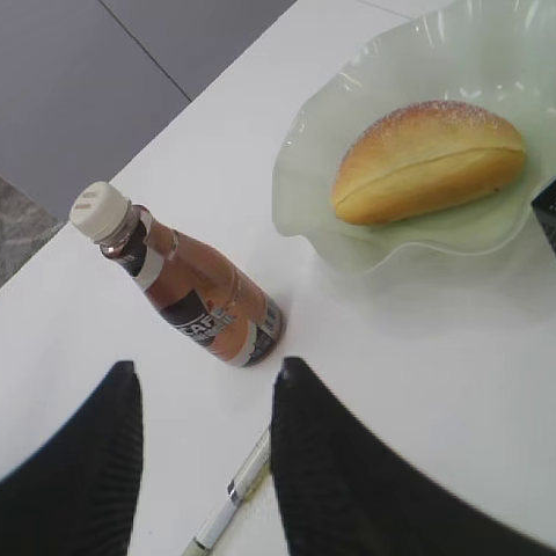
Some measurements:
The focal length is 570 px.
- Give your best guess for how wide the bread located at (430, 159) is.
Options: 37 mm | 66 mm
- 66 mm
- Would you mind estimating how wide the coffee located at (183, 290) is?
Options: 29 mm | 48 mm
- 48 mm
